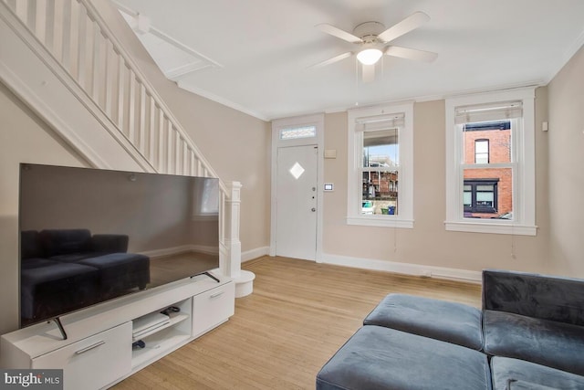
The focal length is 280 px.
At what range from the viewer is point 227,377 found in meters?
1.83

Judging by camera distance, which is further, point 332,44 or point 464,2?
point 332,44

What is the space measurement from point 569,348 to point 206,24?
3.16 m

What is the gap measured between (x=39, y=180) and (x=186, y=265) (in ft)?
3.88

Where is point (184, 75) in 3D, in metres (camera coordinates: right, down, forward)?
(-1.26, -1.41, 3.29)

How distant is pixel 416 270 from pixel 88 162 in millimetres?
4077

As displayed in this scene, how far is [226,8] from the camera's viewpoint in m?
2.11

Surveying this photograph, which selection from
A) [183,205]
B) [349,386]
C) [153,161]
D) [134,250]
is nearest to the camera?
[349,386]

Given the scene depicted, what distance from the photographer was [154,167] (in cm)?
261

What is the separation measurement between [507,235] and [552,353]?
264cm

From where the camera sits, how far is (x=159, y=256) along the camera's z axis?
2143mm

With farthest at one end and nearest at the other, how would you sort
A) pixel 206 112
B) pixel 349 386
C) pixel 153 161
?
pixel 206 112 → pixel 153 161 → pixel 349 386

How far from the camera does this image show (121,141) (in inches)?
90.3

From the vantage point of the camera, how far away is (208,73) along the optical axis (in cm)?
325

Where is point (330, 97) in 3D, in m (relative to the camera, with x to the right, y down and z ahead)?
(0.56, -1.41, 4.04)

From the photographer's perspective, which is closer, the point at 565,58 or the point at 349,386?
the point at 349,386

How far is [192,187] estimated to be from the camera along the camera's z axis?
2.40 m

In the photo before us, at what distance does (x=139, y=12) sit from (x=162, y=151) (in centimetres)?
123

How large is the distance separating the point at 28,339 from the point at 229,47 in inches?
103

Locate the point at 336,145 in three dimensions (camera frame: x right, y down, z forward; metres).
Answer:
(0.73, -0.82, 4.63)

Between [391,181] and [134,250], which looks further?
[391,181]

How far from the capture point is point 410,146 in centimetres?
406

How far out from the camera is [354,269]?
432cm
